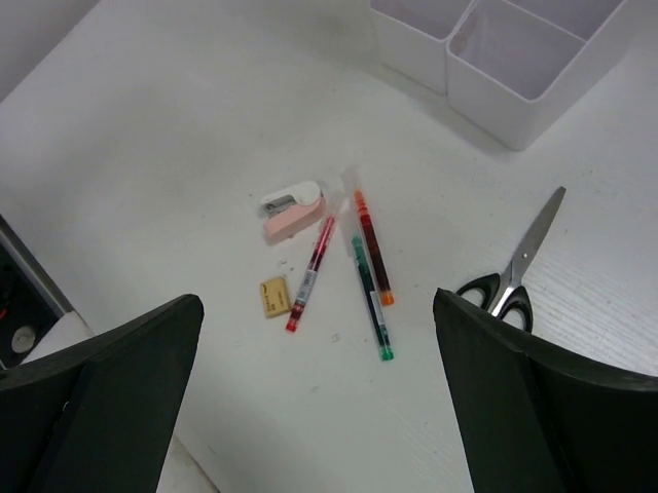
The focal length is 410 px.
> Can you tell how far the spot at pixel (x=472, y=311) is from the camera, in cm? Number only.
11.6
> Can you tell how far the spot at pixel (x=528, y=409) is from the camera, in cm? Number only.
7.7
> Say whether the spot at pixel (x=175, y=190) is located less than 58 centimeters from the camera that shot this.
yes
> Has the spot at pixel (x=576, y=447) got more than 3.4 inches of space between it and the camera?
no
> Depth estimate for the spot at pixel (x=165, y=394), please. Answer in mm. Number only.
116
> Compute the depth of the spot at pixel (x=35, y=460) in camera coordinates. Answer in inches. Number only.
2.7
